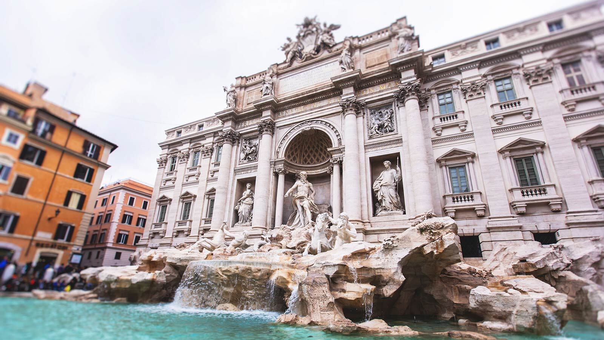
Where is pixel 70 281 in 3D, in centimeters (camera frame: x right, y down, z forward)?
(-319, 154, 395)

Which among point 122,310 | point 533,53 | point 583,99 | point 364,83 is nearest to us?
point 583,99

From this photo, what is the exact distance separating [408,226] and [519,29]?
10.7 meters

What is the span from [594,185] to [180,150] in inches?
1021

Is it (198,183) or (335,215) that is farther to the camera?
(198,183)

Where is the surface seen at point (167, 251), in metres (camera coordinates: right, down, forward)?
(-5.58, 3.36, 11.86)

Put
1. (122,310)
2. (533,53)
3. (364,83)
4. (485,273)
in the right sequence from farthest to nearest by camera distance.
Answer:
(364,83) > (533,53) > (485,273) > (122,310)

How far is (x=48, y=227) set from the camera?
3666 mm

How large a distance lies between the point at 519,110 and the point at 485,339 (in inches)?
474

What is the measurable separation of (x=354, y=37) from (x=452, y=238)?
15.6 metres

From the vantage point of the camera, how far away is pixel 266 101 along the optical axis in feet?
66.0

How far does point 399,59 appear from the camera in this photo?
1620cm

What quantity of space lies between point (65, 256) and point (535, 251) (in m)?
14.0

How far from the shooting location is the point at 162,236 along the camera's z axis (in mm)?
22125

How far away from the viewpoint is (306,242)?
14125 millimetres

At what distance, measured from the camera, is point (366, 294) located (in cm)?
771

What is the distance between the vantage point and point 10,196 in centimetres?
312

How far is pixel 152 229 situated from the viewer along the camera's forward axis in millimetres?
22781

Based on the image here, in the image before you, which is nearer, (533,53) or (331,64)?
(533,53)

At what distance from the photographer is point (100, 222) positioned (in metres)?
5.52

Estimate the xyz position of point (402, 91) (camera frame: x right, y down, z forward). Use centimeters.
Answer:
(568, -442, 1619)

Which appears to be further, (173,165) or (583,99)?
(173,165)

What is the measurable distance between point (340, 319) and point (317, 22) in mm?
20613
